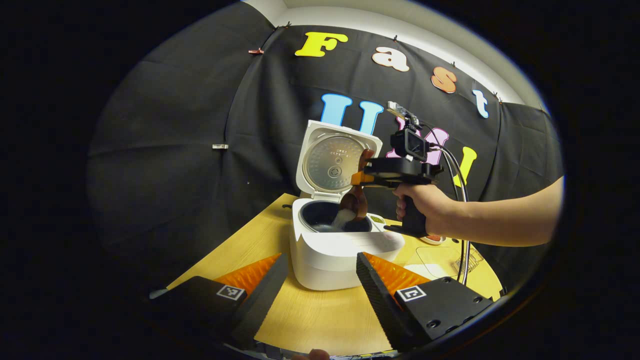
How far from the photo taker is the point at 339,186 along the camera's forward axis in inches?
20.34

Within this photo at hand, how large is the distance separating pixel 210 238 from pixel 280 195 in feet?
1.884

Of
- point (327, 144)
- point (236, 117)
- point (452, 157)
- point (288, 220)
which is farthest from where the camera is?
point (236, 117)

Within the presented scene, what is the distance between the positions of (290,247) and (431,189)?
409mm

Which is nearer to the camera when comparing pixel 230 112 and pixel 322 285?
pixel 322 285

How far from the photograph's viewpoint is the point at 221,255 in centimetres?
31.7

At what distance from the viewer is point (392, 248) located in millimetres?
262

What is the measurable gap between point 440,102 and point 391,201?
0.782 m

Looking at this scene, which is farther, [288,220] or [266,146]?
[266,146]

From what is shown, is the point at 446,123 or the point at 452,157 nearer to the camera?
the point at 452,157

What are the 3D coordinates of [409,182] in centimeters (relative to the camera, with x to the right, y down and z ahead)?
(14.1, -0.3, 22.7)

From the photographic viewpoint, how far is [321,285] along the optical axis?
27.4 centimetres

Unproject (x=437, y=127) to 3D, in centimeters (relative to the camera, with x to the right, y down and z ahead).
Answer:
(67.8, -37.4, 69.6)

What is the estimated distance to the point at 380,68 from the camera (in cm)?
63.6

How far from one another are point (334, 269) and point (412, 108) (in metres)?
0.922

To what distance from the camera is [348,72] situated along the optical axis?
26.27 inches

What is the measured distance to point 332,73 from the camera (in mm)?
678

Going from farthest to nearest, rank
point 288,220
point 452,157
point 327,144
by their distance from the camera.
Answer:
1. point 288,220
2. point 327,144
3. point 452,157

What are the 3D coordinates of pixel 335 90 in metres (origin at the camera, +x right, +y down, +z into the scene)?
(0.078, -0.560, 0.710)

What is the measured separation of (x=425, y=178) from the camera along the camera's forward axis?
203mm

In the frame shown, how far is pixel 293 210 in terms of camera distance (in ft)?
1.337

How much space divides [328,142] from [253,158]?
584 millimetres

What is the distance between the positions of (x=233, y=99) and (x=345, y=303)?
3.572 ft
